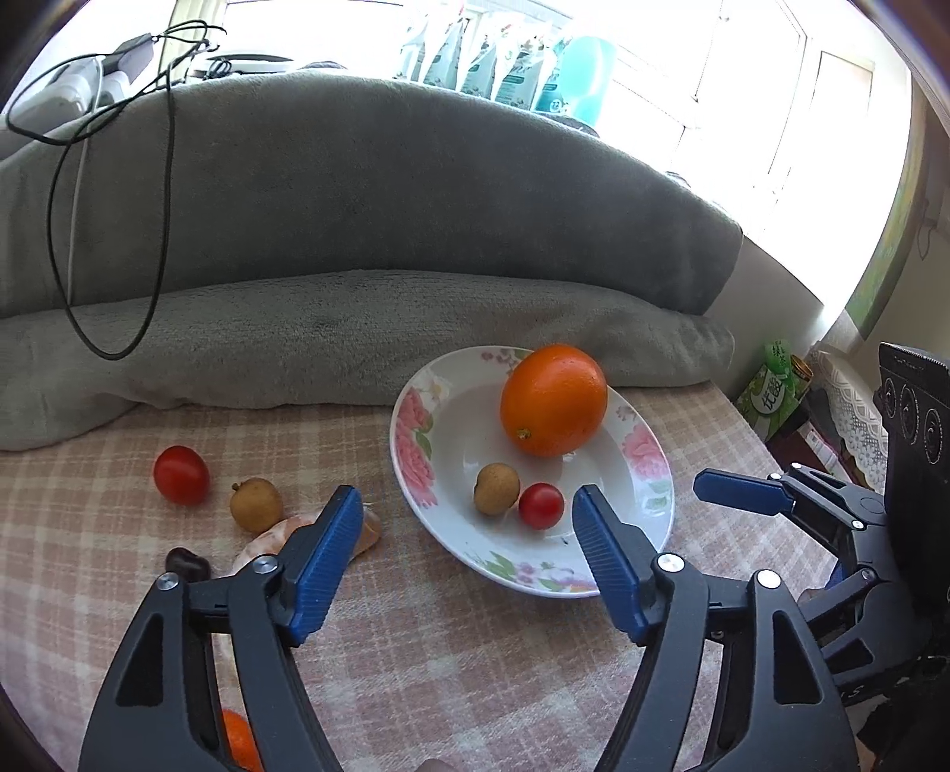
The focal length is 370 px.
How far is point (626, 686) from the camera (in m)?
0.132
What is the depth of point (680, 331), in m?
0.335
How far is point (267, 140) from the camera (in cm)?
14.0
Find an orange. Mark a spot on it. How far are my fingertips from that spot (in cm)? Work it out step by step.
Where the fingertips would meet: at (467, 489), depth ~ 13.1 cm
Orange: at (556, 392), depth ~ 19.8 cm
Ahead = object depth - fingertip depth = 19.8 - 13.1 = 6.7 cm
Right of the fingertips ~ 4.9 cm
Down from the fingertips ~ -3.6 cm
Distance = sqrt(ahead**2 + right**2 + down**2) = sqrt(6.7**2 + 4.9**2 + (-3.6)**2) = 9.0 cm
